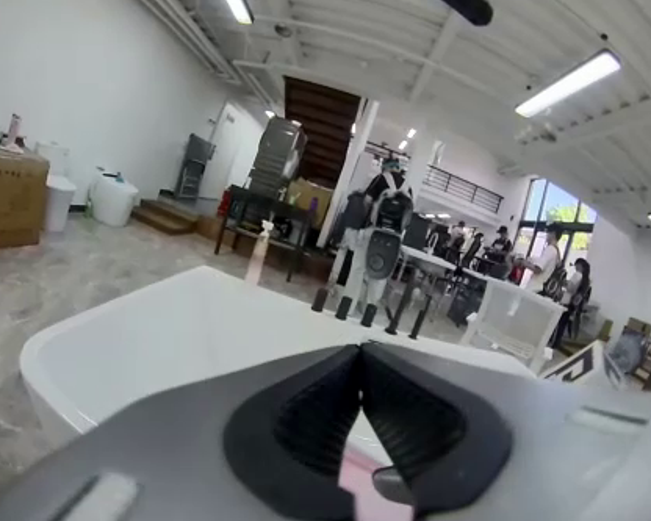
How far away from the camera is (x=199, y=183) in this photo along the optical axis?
13.001ft

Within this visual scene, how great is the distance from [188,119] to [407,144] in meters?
4.033

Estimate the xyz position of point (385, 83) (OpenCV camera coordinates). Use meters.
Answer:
(0.744, -2.318, 2.495)

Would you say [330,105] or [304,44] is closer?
[304,44]

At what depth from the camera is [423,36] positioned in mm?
1539

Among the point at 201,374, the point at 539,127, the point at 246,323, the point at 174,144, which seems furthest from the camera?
the point at 174,144

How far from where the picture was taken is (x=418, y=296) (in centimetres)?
305.3

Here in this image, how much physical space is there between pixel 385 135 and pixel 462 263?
2873 mm

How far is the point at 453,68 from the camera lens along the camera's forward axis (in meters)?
1.786

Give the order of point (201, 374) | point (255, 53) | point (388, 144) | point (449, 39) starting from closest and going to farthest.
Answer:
point (201, 374)
point (449, 39)
point (255, 53)
point (388, 144)

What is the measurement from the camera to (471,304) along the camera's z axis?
2995mm

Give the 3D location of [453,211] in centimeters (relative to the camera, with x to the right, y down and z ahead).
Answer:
(241.0, -89.1, 397.7)

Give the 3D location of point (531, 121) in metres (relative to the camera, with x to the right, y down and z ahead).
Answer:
(2.520, -1.681, 1.927)

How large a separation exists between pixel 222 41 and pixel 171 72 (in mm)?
896

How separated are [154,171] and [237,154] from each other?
6.741ft

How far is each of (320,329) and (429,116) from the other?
124.24 inches

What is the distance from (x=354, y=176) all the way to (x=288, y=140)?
152.4 centimetres

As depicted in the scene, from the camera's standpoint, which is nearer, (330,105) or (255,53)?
(255,53)

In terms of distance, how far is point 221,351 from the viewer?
1.868ft

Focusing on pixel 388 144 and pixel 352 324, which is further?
pixel 388 144

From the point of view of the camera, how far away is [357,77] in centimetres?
250.8

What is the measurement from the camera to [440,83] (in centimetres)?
215.7

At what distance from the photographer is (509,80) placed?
153.4cm
